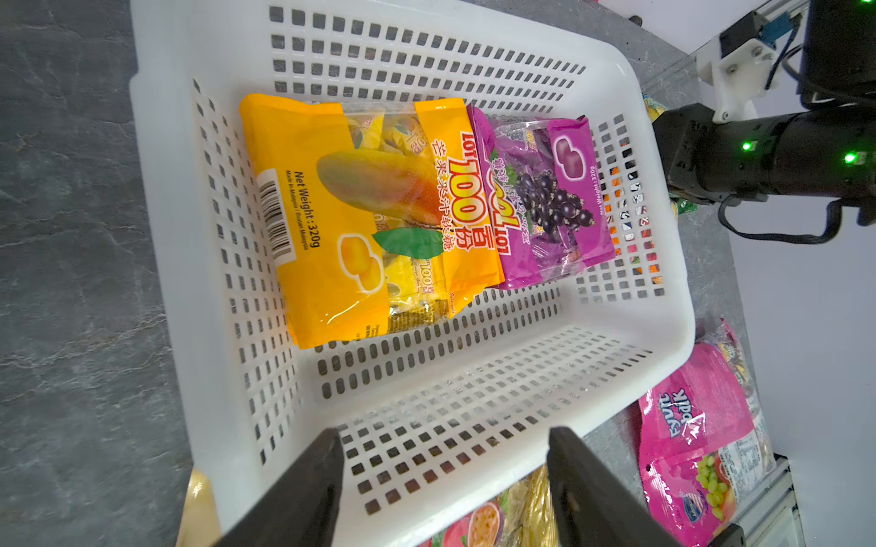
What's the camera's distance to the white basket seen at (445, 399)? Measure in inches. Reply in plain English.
The white basket appears at a camera distance of 9.0 inches.
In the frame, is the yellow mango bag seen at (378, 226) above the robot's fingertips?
Yes.
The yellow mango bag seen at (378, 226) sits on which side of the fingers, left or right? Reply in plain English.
In the photo, the yellow mango bag is found to the left of the gripper.
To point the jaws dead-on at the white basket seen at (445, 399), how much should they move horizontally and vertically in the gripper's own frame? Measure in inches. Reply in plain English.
In the gripper's own frame, pointing the fingers straight at the white basket seen at (445, 399) calls for a shift of 0.1 inches to the right and 3.8 inches down.
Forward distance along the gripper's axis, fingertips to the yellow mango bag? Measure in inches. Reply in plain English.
The forward distance from the fingertips along the tool axis to the yellow mango bag is 4.5 inches.
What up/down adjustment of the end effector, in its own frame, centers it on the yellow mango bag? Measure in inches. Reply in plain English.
Relative to where the jaws point in the wrist view, the yellow mango bag is 1.0 inches up.
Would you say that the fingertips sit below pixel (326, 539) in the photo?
No.
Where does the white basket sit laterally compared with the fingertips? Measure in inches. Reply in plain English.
For the fingers to line up with the white basket, the hand should shift 0.1 inches to the right.
